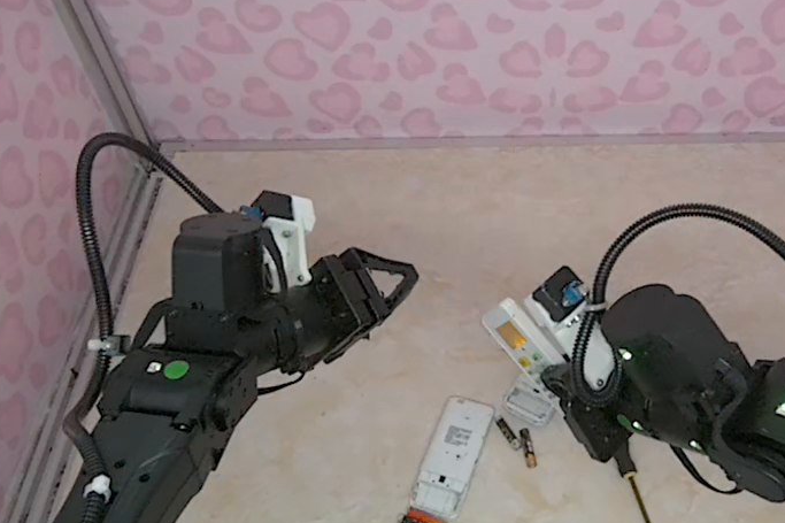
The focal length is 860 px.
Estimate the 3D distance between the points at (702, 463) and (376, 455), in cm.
35.2
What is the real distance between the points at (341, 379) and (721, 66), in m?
0.650
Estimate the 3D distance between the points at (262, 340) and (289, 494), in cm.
34.9
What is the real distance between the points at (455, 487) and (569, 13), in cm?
59.6
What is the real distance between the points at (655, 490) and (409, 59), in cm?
62.8
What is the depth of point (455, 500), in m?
0.892
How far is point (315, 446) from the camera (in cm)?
93.6
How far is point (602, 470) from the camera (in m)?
0.921
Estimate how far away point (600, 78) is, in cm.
117.7
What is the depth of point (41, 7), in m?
1.021
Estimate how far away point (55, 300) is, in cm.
105.1
